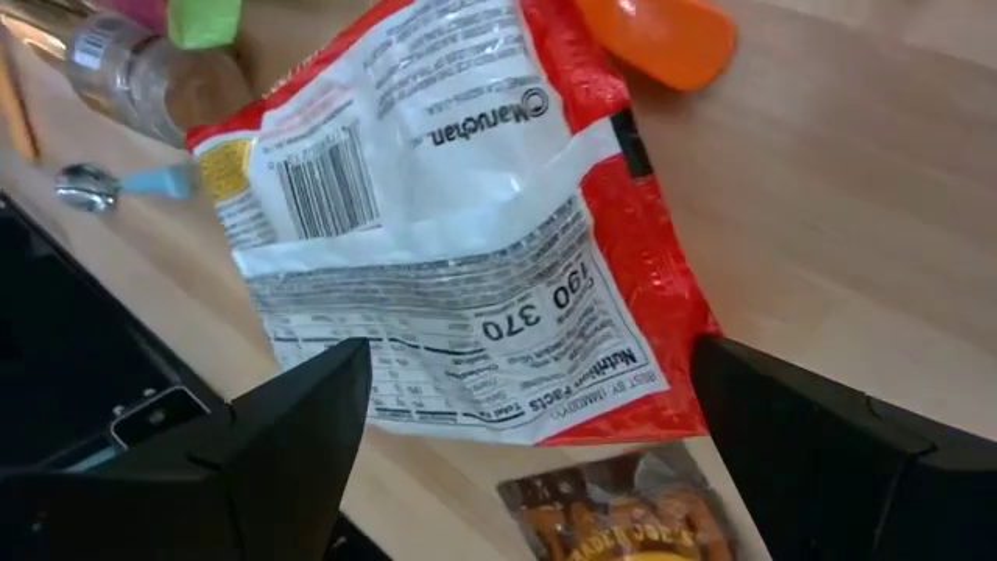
Projected onto the approach axis, the distance from the fingertips to the orange spoon bowl at (662, 39) comes to 1.8 centimeters.
The distance from the fingertips to the red-and-white noodle packet at (469, 251) is 3.0 centimeters.
In the end effector's frame, the orange spoon bowl at (662, 39)'s up/down displacement from the approach line is 6.5 centimeters up.
The arm's lateral step to align the jaws with the orange spoon bowl at (662, 39) is 2.4 centimeters right.
